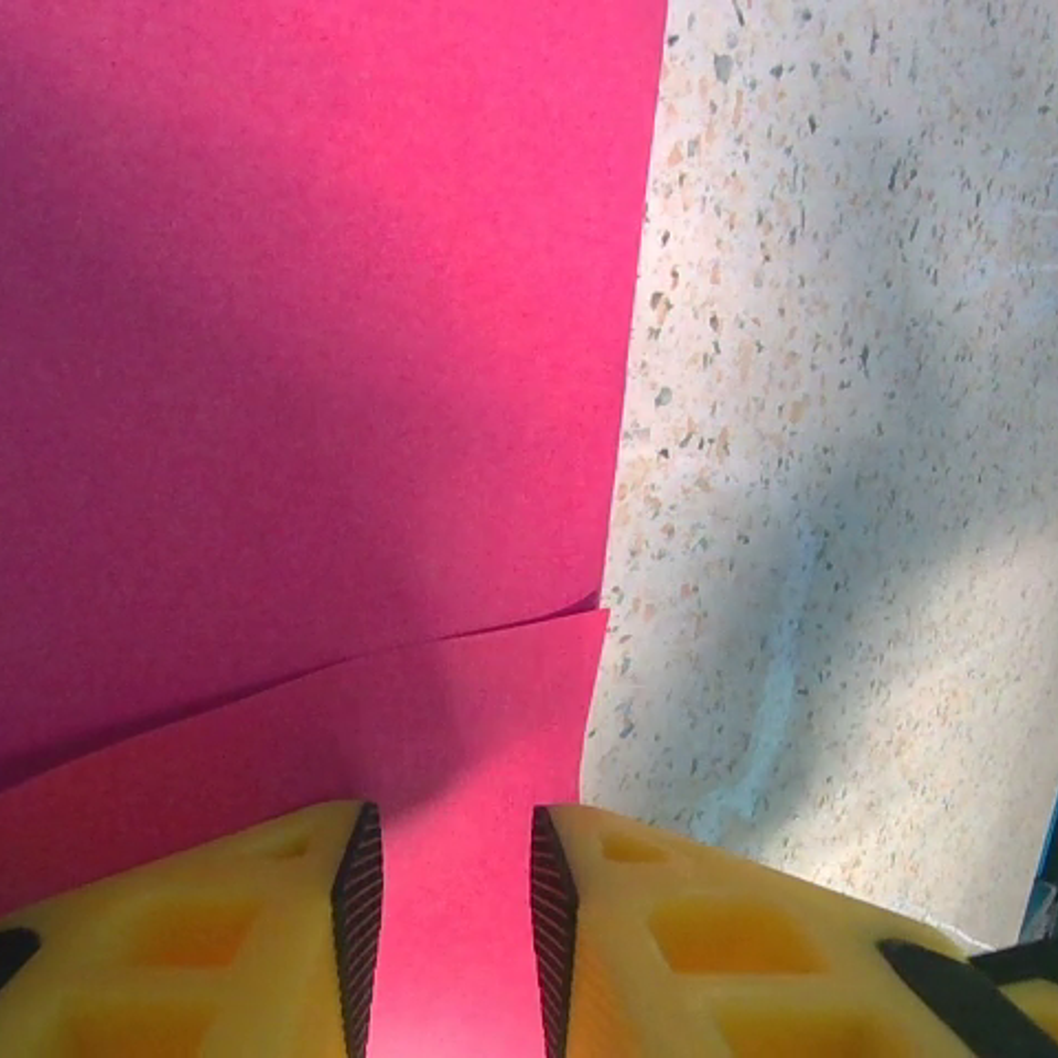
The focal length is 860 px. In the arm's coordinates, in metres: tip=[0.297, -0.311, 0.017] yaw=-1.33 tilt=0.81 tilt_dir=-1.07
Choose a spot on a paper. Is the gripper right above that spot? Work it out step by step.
Paper: pixel (179, 333)
Where the gripper would land: (407, 812)
Offset right in the image ≈ -0.023 m
Offset up in the image ≈ 0.054 m
Image right, in the arm's axes = (cos(yaw), sin(yaw)) = (cos(-1.33), sin(-1.33)) = (0.238, -0.971)
Image up, in the arm's axes = (-sin(yaw), cos(yaw)) = (0.971, 0.238)
Move = offset right × image right + offset up × image up = -0.023 × (0.238, -0.971) + 0.054 × (0.971, 0.238) = (0.047, 0.035) m
Target = tip + move = (0.297, -0.311) + (0.047, 0.035) = (0.344, -0.276) m
Distance to move = √(0.047² + 0.035²) = 0.059 m
Lined up (within 0.02 m)? 0.059 ≥ 0.02, so no
